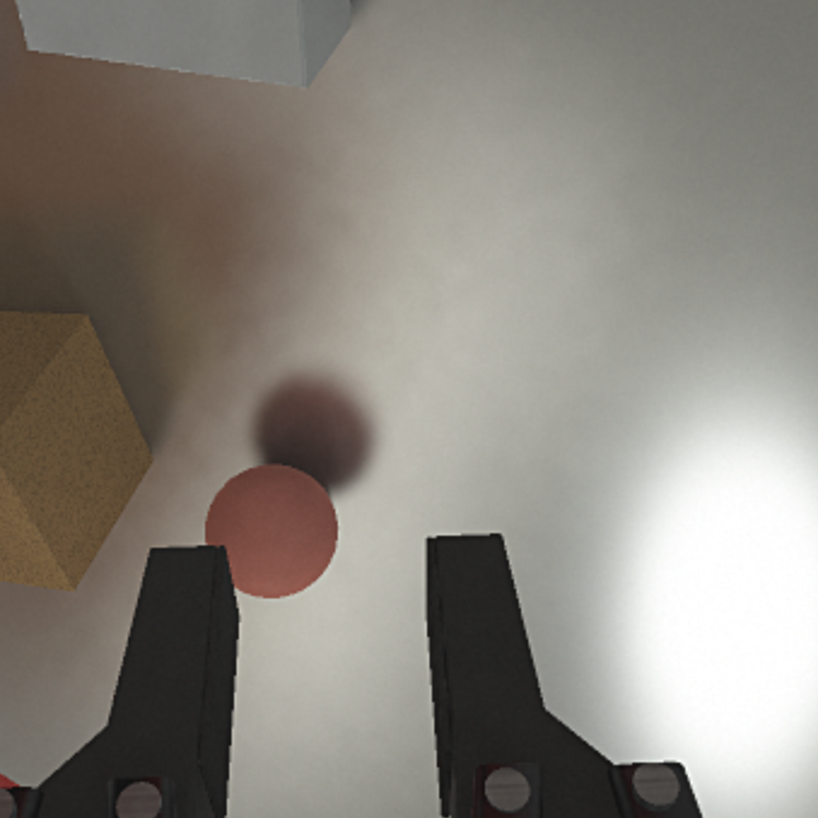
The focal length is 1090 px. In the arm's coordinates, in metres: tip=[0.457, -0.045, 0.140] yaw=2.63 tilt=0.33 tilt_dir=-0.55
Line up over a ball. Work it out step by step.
Ball: at (273, 529)
Going straight down, the gripper lands at: (525, 103)
Offset right in the image ≈ -0.057 m
Offset up in the image ≈ -0.123 m
Image right, in the arm's axes = (cos(yaw), sin(yaw)) = (cos(2.63), sin(2.63)) = (-0.872, 0.490)
Image up, in the arm's axes = (-sin(yaw), cos(yaw)) = (-0.490, -0.872)
Move = offset right · image right + offset up · image up = -0.057 · (-0.872, 0.490) + (-0.123) · (-0.490, -0.872) = (0.110, 0.079) m
New position = tip + move = (0.457, -0.045) + (0.110, 0.079) = (0.567, 0.034) m
Length of the move = √(0.110² + 0.079²) = 0.135 m
Lined up before moving (within 0.02 m)? 0.135 ≥ 0.02, so no
